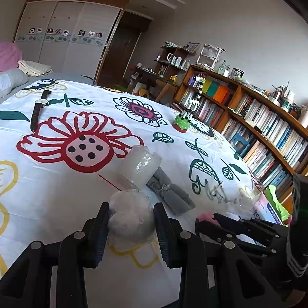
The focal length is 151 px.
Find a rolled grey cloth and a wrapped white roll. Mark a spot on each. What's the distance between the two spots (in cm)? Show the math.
Rolled grey cloth: pixel (170, 192), depth ≈ 17.6 cm
Wrapped white roll: pixel (140, 165), depth ≈ 16.3 cm
Difference in the image plane ≈ 4.9 cm
Depth difference = 17.6 - 16.3 = 1.3 cm
Total distance = sqrt(difference in the image plane^2 + depth difference^2) = sqrt(4.9^2 + 1.3^2) = 5.1 cm
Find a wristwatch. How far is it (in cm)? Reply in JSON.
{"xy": [38, 110], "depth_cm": 20.8}
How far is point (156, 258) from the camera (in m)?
0.131
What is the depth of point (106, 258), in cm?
11.6
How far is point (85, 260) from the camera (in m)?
0.065
